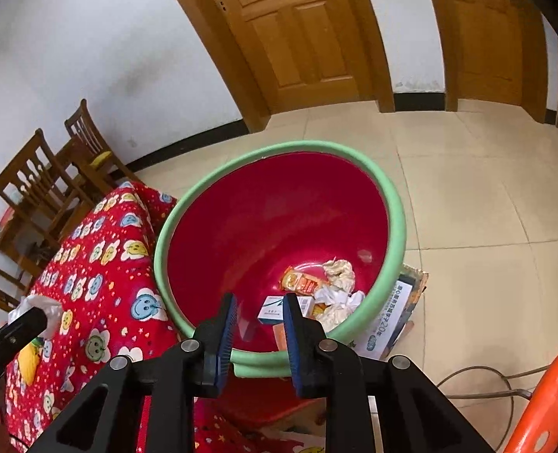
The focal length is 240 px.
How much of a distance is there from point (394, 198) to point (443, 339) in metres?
0.572

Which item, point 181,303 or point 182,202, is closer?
point 181,303

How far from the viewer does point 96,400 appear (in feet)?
0.135

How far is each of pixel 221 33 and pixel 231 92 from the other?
42.3 centimetres

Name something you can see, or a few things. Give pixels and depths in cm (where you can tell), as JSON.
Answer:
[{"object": "small white-and-blue box", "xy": [272, 309], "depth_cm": 38.9}, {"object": "orange stool", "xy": [546, 391]}, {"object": "orange wrapper", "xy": [300, 280], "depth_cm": 41.7}, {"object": "printed carton", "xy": [395, 321], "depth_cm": 33.7}]

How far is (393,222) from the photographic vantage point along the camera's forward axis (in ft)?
0.559

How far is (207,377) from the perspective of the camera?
63 millimetres

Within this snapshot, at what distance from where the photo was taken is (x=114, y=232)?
26.6cm

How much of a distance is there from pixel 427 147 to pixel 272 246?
1009 mm

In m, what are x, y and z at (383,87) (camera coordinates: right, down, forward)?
(0.618, -0.811, 1.128)

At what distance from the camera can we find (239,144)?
1.548 m

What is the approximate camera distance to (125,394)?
0.047 metres

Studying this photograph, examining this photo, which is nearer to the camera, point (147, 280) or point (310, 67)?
point (147, 280)

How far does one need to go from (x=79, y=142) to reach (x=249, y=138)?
4.190ft

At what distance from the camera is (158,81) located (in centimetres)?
130.8

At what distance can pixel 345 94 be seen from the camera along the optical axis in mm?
1420

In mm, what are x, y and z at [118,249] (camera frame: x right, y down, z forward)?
(-186, 26, 233)

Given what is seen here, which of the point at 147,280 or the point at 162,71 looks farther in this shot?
the point at 162,71
